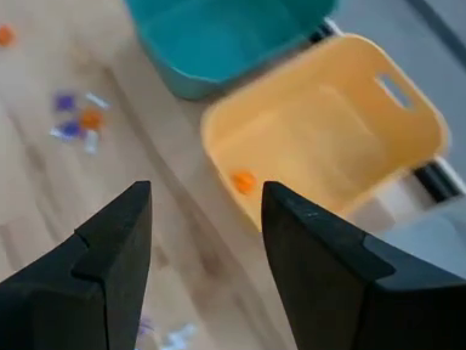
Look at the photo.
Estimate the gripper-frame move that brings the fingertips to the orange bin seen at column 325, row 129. 5.9 in right, 3.4 in down and 12.1 in forward
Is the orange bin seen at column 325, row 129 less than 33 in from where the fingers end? yep
